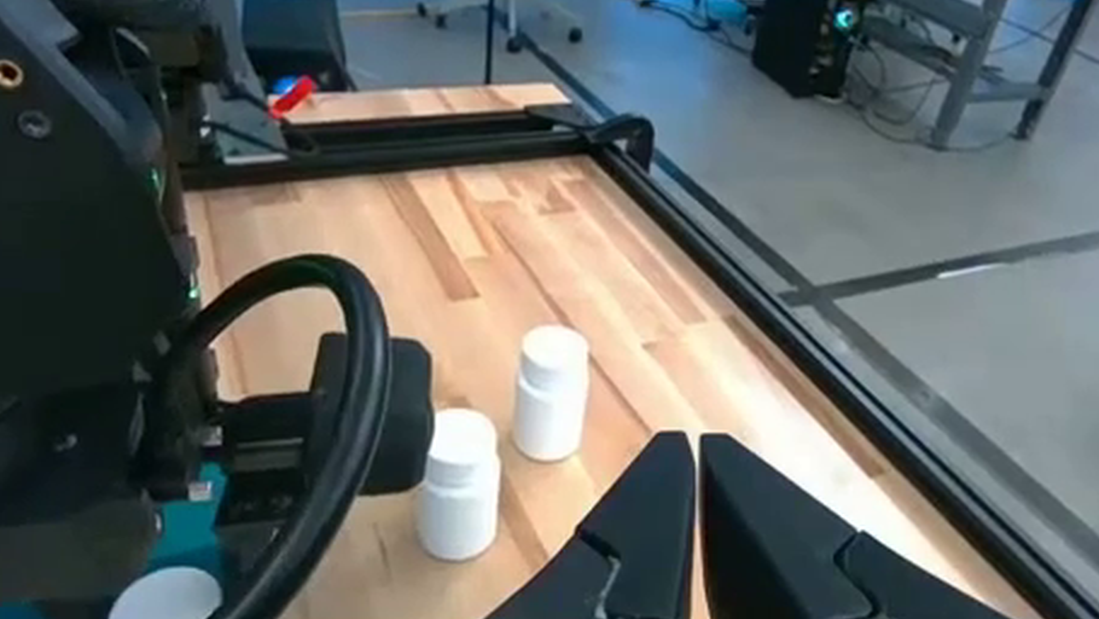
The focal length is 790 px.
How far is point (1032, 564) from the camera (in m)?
0.422
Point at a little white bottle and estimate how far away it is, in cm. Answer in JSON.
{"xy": [551, 373], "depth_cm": 42.1}
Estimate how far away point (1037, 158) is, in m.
3.406
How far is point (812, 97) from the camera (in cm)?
359.6
